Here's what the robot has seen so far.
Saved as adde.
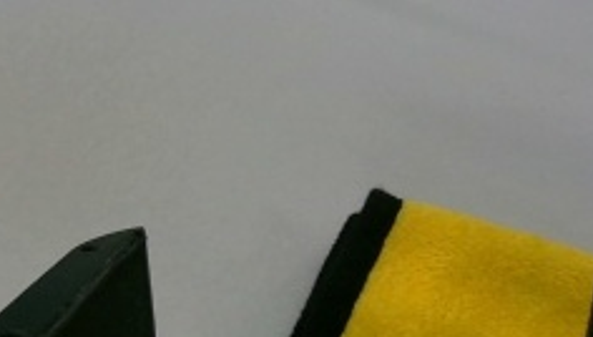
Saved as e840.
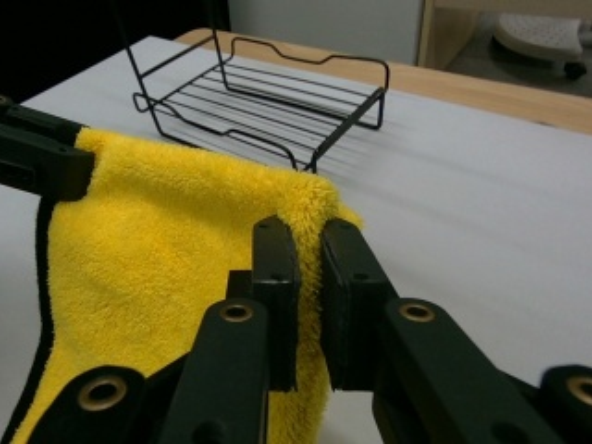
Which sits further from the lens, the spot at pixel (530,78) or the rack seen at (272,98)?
The spot at pixel (530,78).
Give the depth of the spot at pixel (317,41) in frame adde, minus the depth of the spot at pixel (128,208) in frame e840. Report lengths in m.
0.085 m.
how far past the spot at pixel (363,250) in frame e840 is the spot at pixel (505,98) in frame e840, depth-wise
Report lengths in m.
0.345 m.
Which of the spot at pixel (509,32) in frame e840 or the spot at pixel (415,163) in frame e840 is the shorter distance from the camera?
The spot at pixel (415,163) in frame e840.
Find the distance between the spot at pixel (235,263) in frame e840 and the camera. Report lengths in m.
0.122 m.
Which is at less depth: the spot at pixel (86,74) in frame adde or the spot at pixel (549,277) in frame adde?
The spot at pixel (549,277) in frame adde.
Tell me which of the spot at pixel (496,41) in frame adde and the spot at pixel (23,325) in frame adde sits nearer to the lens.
The spot at pixel (23,325) in frame adde.
